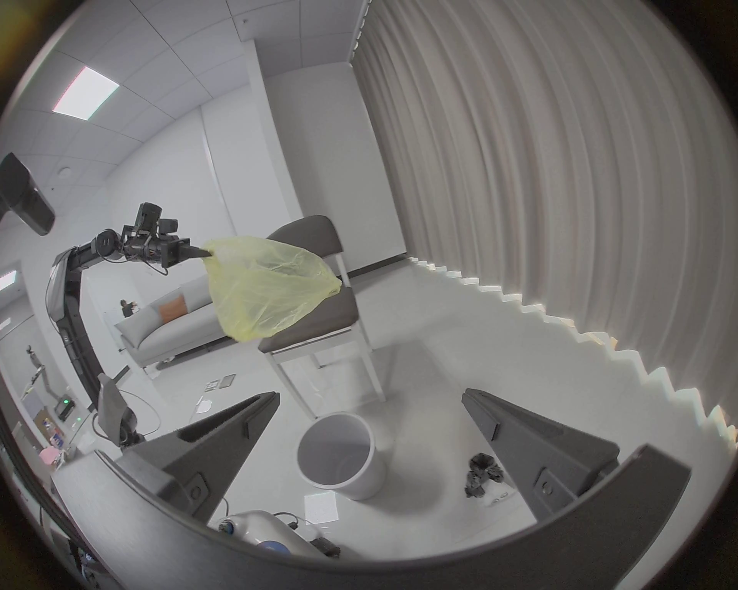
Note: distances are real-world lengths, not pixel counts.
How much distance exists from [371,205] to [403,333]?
5.936 ft

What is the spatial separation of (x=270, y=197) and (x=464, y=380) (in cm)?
256.2

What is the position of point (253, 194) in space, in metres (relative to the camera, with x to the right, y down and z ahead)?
(-1.380, -1.215, 2.026)

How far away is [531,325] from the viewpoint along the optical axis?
884 mm

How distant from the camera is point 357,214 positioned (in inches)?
93.56

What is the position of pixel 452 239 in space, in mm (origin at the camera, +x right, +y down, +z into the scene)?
(718, -487, 1592)

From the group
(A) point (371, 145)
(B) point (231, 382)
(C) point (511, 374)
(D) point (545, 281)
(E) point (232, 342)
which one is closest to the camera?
(C) point (511, 374)

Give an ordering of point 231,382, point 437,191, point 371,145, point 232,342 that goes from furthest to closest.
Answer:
point 371,145 → point 232,342 → point 437,191 → point 231,382

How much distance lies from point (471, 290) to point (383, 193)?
1673 mm

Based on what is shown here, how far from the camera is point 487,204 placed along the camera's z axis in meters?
1.095

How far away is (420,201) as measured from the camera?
70.60 inches

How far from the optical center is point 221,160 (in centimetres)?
179.5

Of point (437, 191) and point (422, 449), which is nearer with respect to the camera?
point (422, 449)

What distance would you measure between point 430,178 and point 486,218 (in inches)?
25.27

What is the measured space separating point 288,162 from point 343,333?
234.3 cm

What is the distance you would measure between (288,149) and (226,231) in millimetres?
1265

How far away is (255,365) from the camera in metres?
1.356

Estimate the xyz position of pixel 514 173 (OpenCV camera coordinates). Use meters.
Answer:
(0.738, -0.626, 0.771)

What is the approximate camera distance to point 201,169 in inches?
70.05

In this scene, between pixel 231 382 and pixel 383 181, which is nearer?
pixel 231 382

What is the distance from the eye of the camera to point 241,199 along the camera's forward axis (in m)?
2.016

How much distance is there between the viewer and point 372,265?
104.43 inches

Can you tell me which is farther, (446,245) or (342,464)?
(446,245)
